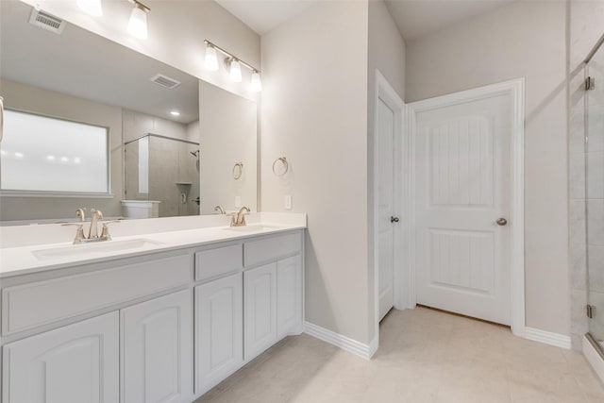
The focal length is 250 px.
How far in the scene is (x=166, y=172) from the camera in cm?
179

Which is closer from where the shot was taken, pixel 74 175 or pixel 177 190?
pixel 74 175

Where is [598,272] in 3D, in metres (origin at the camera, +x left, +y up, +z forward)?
(-1.97, -0.47, 1.67)

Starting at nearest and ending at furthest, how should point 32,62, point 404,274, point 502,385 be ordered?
point 32,62 < point 502,385 < point 404,274

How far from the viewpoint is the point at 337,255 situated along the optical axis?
1.87 m

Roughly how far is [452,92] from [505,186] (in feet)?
3.11

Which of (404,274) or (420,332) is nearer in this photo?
(420,332)

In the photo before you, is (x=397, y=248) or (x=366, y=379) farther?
(x=397, y=248)

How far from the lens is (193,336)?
128 cm

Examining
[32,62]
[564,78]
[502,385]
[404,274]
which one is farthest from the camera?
[404,274]

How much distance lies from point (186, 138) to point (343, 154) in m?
1.17

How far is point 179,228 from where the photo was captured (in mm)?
1792

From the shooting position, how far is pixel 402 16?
2.19 metres

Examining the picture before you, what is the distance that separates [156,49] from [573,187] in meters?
3.01

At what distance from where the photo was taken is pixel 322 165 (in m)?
1.93

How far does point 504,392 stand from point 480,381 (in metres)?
0.11

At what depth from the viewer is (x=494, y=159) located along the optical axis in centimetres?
214

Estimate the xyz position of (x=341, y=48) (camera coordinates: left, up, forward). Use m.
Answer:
(-0.28, 1.11, 1.83)

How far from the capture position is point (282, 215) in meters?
2.17

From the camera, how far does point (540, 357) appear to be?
1.73 metres

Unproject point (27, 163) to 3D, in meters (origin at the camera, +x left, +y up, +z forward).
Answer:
(1.32, 0.18, 1.21)

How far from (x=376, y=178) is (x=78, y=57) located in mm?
1917

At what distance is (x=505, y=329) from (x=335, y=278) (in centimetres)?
152
